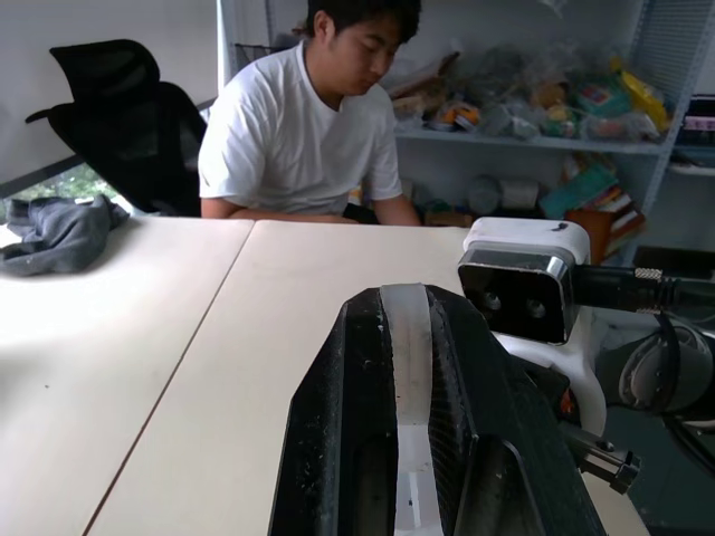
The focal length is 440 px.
Between the spot at (x=334, y=184) and the spot at (x=692, y=453), what's closest to the camera?
Answer:
The spot at (x=692, y=453)
Could you estimate how far the spot at (x=689, y=436) is from the camera?
Answer:
Approximately 30.1 cm
what's the gap in depth from the spot at (x=472, y=391) to the spot at (x=343, y=153)
Answer:
Approximately 99.0 cm
What's the 3D distance the spot at (x=253, y=294) to the spot at (x=343, y=153)?
Answer:
Approximately 60.7 cm
In terms of depth, which comes first from the camera: the spot at (x=156, y=438) or the spot at (x=253, y=294)?
Answer:
The spot at (x=156, y=438)
Report the point-to-point distance between the spot at (x=689, y=436) and the spot at (x=472, y=391).
Answer:
Approximately 33.2 cm
